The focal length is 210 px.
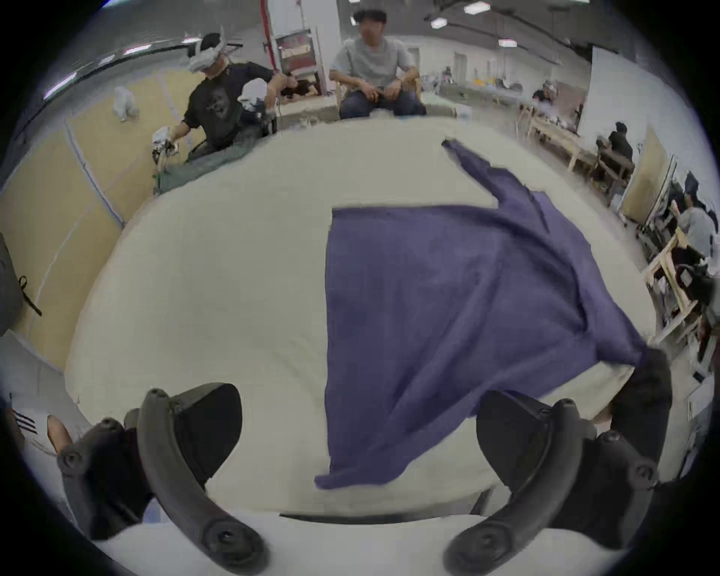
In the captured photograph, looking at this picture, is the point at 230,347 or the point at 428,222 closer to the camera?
the point at 230,347

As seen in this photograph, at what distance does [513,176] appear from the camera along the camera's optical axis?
0.401 metres

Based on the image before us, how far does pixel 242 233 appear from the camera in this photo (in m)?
0.347

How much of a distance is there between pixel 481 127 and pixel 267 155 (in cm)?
92.7

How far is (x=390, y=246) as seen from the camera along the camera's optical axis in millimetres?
288

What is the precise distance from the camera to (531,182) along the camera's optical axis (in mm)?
403

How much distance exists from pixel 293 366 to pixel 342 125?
0.899 meters

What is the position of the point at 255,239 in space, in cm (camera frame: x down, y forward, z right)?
(-8.4, 33.2, -17.9)

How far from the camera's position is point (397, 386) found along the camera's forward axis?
19.0 centimetres

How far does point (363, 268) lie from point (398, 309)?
0.236 ft

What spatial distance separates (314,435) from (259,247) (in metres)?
0.283

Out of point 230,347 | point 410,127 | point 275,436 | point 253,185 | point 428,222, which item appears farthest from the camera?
point 410,127

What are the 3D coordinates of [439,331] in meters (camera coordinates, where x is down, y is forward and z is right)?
(0.046, 0.214, 0.085)

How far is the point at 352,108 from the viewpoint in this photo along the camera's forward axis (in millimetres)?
958

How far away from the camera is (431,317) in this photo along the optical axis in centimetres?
22.4

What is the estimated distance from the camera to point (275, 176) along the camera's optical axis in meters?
0.466

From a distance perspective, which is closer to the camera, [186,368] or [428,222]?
[186,368]

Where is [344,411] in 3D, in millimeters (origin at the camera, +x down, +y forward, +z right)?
(119, 182, -15)

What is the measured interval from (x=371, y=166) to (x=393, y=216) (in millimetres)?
205

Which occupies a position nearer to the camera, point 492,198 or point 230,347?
point 230,347

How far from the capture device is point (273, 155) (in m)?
0.567

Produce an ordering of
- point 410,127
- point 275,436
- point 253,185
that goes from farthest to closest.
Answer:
point 410,127 > point 253,185 > point 275,436

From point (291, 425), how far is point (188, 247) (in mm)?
410
